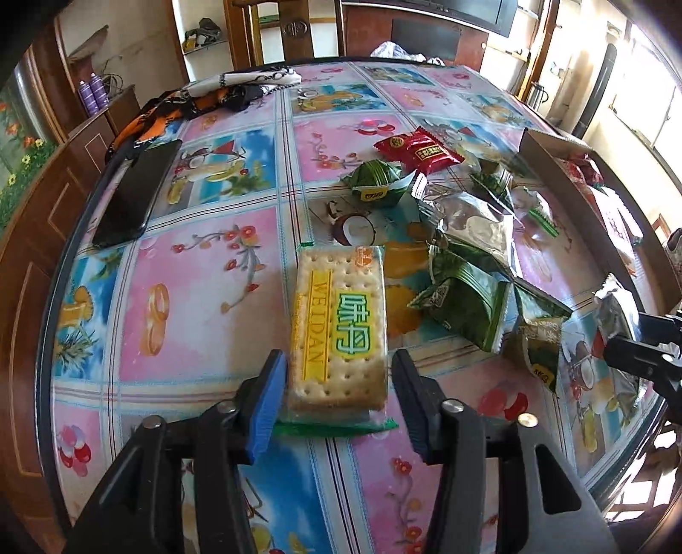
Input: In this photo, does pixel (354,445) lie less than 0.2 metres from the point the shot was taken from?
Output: Yes.
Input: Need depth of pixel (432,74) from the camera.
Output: 0.411 metres.
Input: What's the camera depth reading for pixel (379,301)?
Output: 0.133 metres.
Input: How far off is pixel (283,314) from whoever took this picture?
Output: 0.153 metres.
